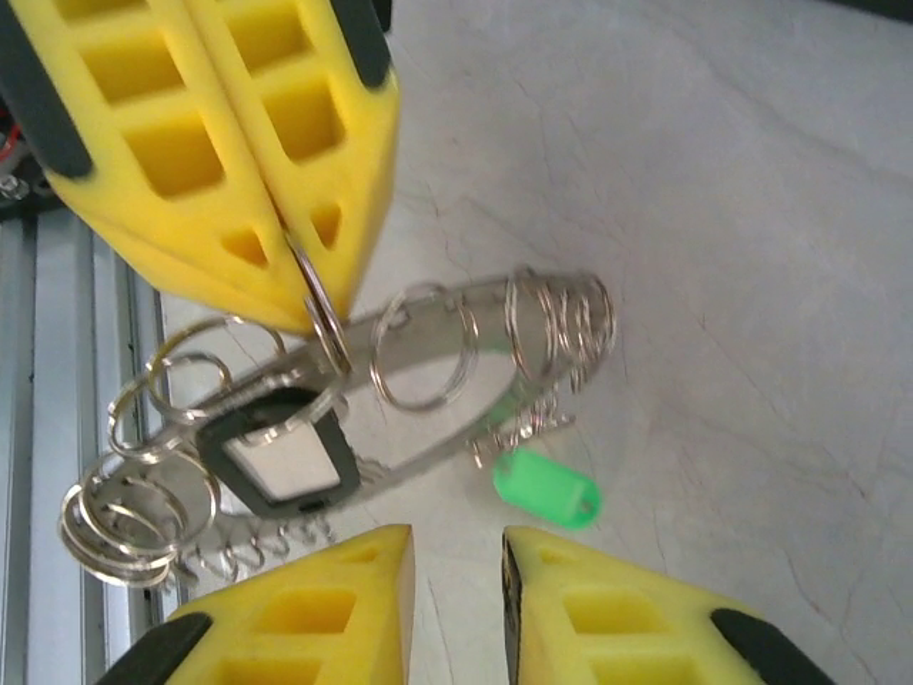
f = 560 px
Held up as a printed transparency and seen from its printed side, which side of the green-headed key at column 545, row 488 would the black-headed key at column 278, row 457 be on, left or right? left
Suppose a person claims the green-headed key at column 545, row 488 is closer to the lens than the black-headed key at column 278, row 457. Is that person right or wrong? wrong
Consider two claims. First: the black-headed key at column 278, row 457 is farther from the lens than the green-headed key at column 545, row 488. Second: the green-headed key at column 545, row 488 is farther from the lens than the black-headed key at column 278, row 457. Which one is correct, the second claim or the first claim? the second claim
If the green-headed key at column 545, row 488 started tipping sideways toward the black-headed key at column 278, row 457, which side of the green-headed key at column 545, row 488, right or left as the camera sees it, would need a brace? left
